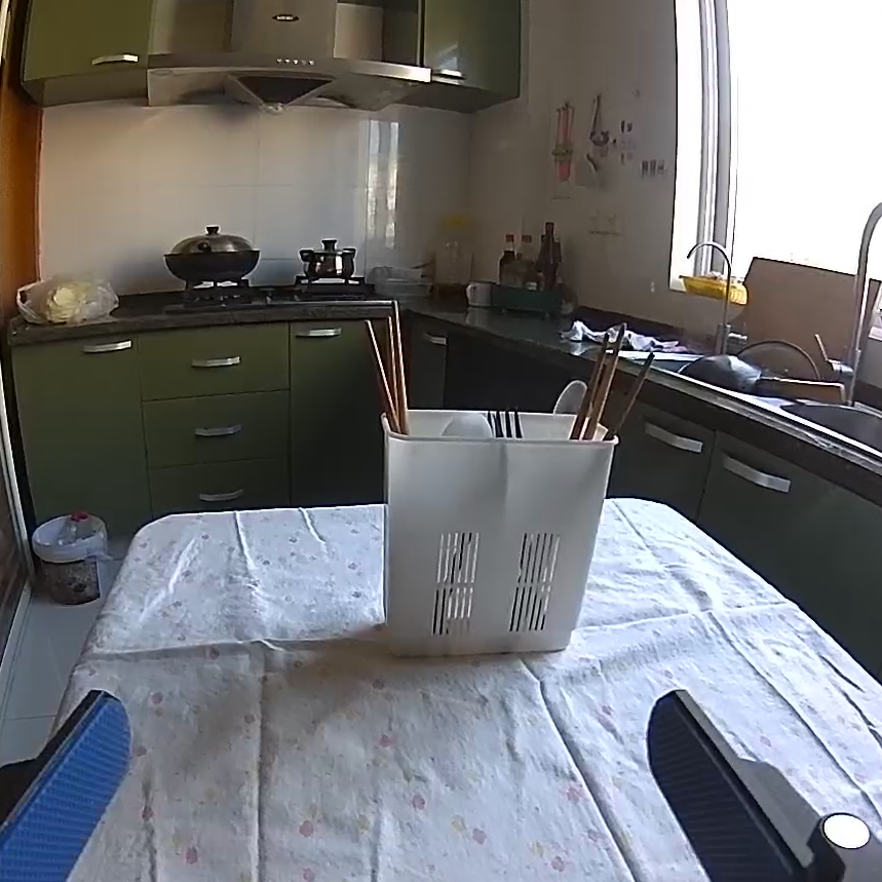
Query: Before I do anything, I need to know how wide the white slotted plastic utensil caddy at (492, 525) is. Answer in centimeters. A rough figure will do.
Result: roughly 14 cm
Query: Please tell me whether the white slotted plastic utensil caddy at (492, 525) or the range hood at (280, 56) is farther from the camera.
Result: That would be the range hood.
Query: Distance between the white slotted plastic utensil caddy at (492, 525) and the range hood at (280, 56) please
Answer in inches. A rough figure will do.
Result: Roughly 76 in.
